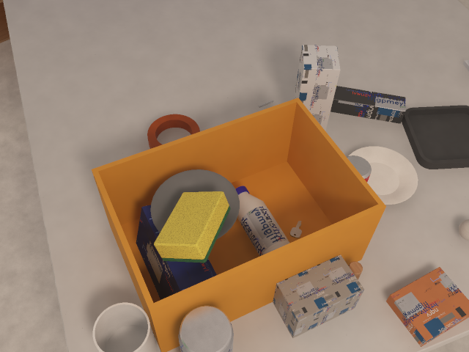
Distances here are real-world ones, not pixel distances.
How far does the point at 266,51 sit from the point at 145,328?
73.7 centimetres

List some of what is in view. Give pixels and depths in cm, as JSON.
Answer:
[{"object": "sponge", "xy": [193, 226], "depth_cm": 72.2}]

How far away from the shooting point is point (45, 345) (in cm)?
150.2

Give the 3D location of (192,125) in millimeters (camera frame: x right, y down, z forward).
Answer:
(-88, -107, 1056)

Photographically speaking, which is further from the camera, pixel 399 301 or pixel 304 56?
pixel 304 56

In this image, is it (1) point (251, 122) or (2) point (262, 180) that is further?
(2) point (262, 180)

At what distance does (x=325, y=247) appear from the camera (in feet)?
2.535

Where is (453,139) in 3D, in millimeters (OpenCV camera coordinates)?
(467, -77, 1075)

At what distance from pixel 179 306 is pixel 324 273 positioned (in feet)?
0.803

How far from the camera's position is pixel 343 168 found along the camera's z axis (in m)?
0.826

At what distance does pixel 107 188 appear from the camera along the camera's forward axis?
83.4 cm

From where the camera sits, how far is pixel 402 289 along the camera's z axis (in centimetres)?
83.5

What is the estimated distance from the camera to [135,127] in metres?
1.080

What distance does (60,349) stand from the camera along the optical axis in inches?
58.90

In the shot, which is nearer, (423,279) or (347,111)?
(423,279)

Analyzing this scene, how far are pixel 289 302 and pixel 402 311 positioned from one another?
0.638ft

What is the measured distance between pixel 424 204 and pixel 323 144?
0.877 feet

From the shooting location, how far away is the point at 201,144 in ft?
2.826
